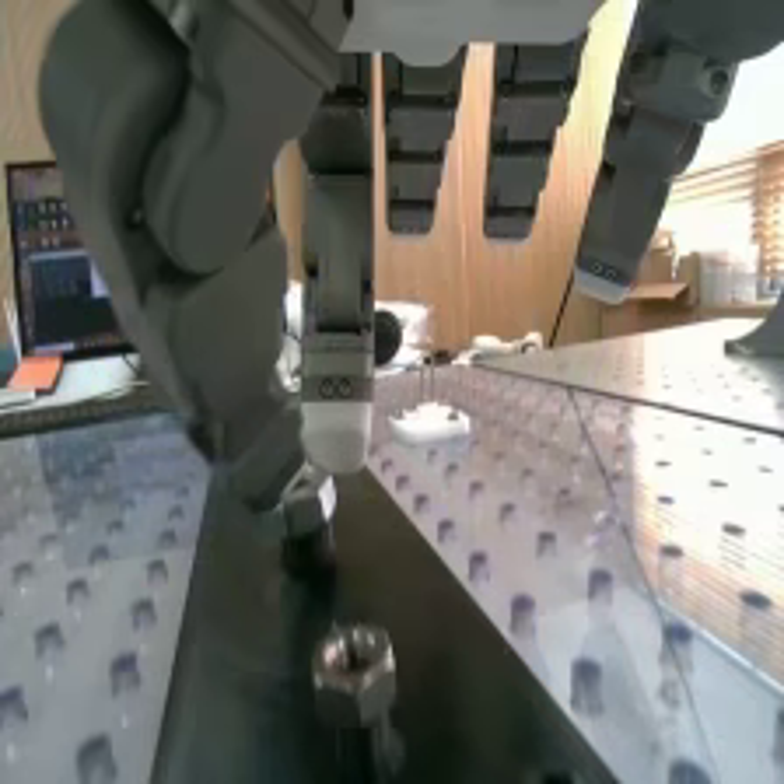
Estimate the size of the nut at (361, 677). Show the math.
True size ≈ 1.3 cm
Edges: (313, 677), (393, 677)
Size in the image = 393 − 313 = 80 px
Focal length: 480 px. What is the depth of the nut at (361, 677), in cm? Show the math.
Distance from the camera = focal length × true size / size in the image = 480 × 1.3 / 80 = 7.8 cm
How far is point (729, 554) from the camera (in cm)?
13.7
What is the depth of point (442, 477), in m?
0.218
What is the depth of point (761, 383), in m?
0.314
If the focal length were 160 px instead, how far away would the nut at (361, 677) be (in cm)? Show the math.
Distance from the camera = focal length × true size / size in the image = 160 × 1.3 / 80 = 2.6 cm
